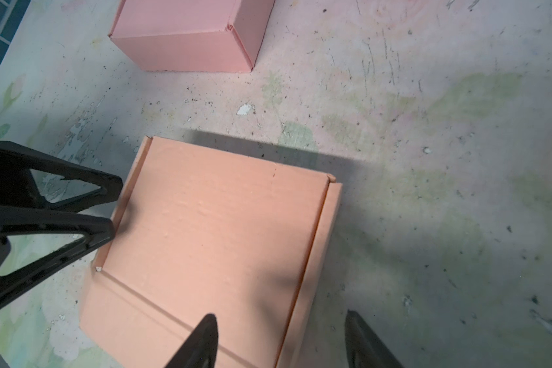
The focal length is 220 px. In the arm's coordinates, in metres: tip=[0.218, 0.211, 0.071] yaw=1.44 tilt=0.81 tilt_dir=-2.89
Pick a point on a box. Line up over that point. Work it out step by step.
Box: at (175, 31)
Going straight down, the gripper lands at: (289, 315)
Gap right in the picture ~ -0.094 m
Gap up in the picture ~ 0.203 m
Picture right, in the arm's axes = (cos(yaw), sin(yaw)) = (cos(1.44), sin(1.44)) = (0.130, 0.991)
Picture up, in the arm's axes = (-sin(yaw), cos(yaw)) = (-0.991, 0.130)
Move = gap right * picture right + gap up * picture up = -0.094 * (0.130, 0.991) + 0.203 * (-0.991, 0.130) = (-0.213, -0.067) m
Goal = tip + move = (0.218, 0.211) + (-0.213, -0.067) = (0.005, 0.144) m
Length of the move = sqrt((-0.213)**2 + (-0.067)**2) = 0.223 m
Lined up before moving (within 0.02 m)? 0.223 >= 0.02, so no
